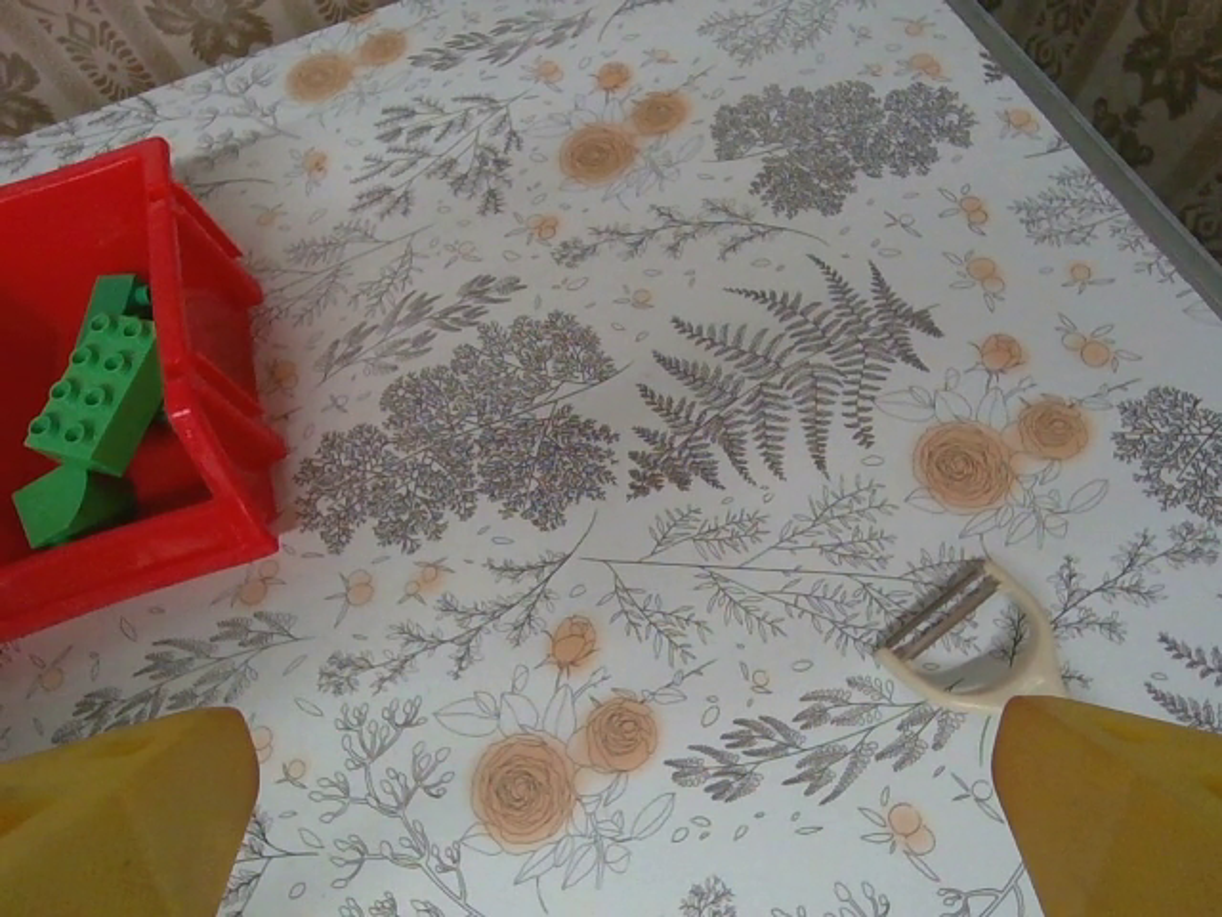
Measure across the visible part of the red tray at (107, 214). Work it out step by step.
Real size ≈ 18.8 cm
Edges: (143, 142), (143, 591)
Apparent size = 591 - 142 = 449 px
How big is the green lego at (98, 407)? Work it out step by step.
Real size ≈ 6.4 cm
Edges: (69, 463), (145, 320)
Apparent size = √((145 - 69)² + (463 - 320)²) = 162 px
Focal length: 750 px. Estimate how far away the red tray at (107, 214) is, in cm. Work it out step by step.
Distance from the camera = focal length · real size / apparent size = 750 · 18.8 / 449 = 31.4 cm
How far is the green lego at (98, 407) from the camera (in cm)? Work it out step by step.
Distance from the camera = focal length · real size / apparent size = 750 · 6.4 / 162 = 29.6 cm
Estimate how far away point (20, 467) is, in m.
0.32
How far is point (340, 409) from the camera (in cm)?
34.6
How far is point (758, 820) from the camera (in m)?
0.26
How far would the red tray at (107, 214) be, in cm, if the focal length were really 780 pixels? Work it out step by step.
Distance from the camera = focal length · real size / apparent size = 780 · 18.8 / 449 = 32.7 cm
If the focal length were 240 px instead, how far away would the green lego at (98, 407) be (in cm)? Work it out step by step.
Distance from the camera = focal length · real size / apparent size = 240 · 6.4 / 162 = 9.5 cm
